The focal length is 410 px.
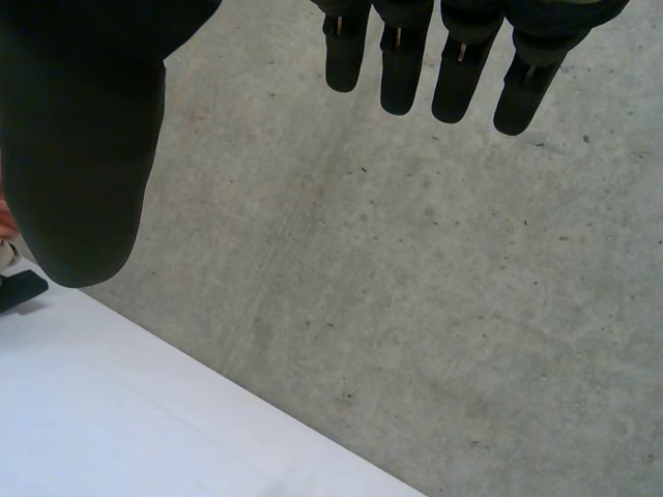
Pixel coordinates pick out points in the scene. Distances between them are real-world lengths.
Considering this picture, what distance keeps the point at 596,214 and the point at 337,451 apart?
530 mm

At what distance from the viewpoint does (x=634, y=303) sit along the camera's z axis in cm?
57.7

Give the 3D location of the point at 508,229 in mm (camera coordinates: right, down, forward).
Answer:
(276, -24, 623)

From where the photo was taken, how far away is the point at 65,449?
1.320 ft

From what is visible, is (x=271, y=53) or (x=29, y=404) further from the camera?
(x=271, y=53)

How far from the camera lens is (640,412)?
0.567m

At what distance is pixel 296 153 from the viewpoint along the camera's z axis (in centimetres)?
71.0

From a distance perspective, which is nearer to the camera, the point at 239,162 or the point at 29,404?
the point at 29,404

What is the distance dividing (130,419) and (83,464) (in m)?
0.092

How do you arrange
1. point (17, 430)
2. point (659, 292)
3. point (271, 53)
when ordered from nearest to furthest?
1. point (17, 430)
2. point (659, 292)
3. point (271, 53)

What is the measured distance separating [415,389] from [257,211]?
397 millimetres

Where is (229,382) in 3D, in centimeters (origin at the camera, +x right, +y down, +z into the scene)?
(-17.0, 23.7, 70.1)

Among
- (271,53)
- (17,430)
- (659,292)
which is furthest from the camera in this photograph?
(271,53)

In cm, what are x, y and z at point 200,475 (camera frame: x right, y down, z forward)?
(-14.1, 25.6, 44.8)

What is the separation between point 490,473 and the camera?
1.996ft

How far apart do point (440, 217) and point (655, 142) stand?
318 mm

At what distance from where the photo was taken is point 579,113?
60.9 cm

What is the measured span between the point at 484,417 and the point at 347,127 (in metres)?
0.510

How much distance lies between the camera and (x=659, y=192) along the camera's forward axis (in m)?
0.578

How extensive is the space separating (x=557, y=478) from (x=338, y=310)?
1.322 ft

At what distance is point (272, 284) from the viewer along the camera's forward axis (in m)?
0.707

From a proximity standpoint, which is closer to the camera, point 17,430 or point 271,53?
point 17,430

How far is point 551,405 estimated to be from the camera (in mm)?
594
